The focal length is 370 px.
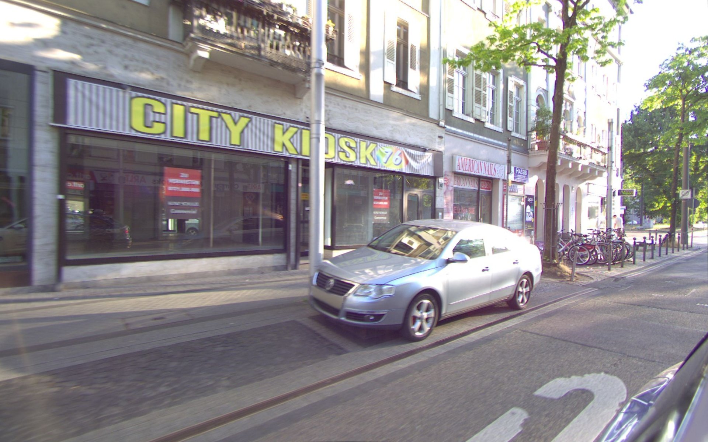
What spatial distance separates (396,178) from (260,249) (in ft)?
23.6

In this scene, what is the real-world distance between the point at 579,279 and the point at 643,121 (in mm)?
52688

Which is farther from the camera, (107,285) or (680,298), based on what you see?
(680,298)

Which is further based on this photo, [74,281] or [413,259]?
[74,281]

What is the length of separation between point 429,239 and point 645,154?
6256 cm

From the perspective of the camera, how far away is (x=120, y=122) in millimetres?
6479

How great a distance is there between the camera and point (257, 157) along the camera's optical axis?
29.8 feet

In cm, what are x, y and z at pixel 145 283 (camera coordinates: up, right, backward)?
(-119, -379, -680)

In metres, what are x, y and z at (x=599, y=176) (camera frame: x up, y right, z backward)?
(2.61, 16.73, -24.47)

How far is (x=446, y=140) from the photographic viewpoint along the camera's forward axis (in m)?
13.4

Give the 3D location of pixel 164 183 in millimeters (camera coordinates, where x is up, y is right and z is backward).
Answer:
(627, -3591, -7116)

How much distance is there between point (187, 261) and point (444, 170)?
8946 mm

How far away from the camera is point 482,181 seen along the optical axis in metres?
15.5

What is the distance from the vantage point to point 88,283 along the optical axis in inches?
250

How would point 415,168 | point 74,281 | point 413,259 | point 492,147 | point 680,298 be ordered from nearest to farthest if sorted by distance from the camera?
point 413,259
point 74,281
point 680,298
point 415,168
point 492,147

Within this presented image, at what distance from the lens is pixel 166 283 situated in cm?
689

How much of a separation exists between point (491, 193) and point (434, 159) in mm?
5176

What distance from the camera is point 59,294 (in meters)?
5.87

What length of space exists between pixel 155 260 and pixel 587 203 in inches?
970

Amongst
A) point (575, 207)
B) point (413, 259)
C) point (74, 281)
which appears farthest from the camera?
point (575, 207)

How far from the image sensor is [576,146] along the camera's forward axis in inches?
843

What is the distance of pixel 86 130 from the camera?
6270 millimetres

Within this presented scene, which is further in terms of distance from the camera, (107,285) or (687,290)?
(687,290)
